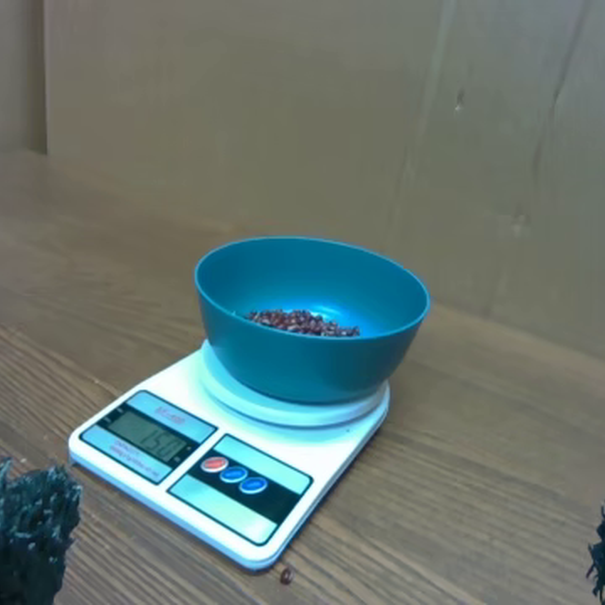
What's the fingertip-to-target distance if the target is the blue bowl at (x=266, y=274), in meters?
around 0.371 m
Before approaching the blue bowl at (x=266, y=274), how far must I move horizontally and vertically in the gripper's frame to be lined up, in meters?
0.068 m to the left, then 0.099 m down
